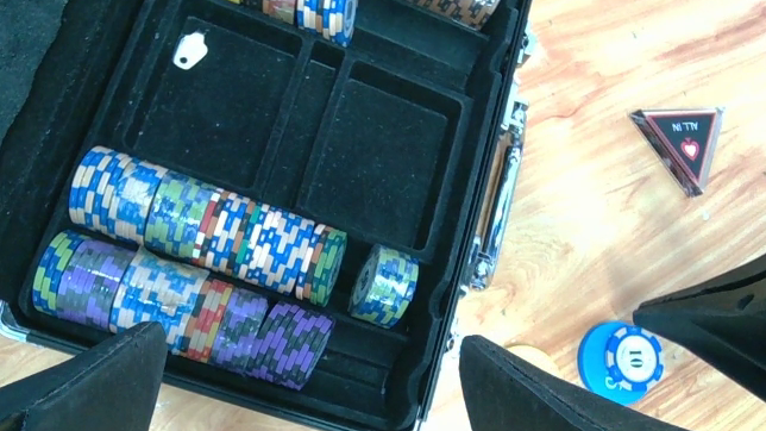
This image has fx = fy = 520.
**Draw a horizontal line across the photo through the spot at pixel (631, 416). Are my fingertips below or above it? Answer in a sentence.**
The fingertips appear above the spot at pixel (631, 416) in the photo.

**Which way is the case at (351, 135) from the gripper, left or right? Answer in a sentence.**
With respect to the fingers, the case is located on the right.

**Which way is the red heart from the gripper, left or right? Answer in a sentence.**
With respect to the fingers, the red heart is located on the right.

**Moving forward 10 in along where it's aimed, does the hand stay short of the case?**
no

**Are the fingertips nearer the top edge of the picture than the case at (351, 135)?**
No.

